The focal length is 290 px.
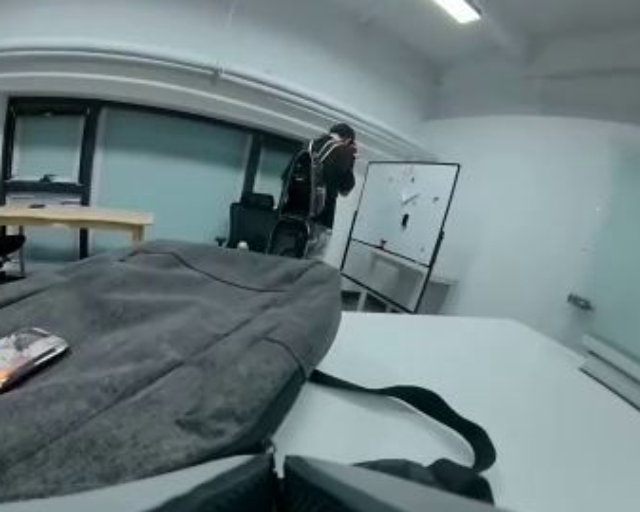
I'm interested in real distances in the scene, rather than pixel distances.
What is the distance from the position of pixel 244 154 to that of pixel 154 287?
3.27 meters

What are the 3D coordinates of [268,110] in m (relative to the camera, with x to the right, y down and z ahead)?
(-0.487, -1.503, 2.856)

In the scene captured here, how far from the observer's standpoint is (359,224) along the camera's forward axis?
11.318 ft

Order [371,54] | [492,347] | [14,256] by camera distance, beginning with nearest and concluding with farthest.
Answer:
[492,347] → [14,256] → [371,54]

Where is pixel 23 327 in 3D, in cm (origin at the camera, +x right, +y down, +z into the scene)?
(-21.2, 4.1, 13.9)

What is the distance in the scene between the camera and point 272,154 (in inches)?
134.46

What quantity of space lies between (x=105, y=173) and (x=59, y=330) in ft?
10.50

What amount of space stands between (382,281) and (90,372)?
3.33 meters

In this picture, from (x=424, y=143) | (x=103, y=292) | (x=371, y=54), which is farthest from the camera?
(x=424, y=143)

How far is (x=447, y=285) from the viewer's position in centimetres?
306.0

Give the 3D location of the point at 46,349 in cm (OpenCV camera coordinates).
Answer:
(-16.4, 4.9, 12.0)

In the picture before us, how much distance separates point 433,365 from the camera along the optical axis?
0.35 metres

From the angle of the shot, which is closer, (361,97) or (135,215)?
(135,215)

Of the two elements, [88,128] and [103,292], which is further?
[88,128]

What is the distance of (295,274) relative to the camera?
11.08 inches

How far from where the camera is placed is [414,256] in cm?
269.3

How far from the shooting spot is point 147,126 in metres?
2.60

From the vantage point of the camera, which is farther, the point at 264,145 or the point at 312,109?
the point at 264,145

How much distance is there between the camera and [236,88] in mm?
2595

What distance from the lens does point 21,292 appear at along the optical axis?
0.611ft

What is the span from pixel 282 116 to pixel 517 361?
3.07 metres

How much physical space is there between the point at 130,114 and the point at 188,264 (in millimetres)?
3180

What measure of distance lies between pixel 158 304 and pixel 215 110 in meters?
3.00
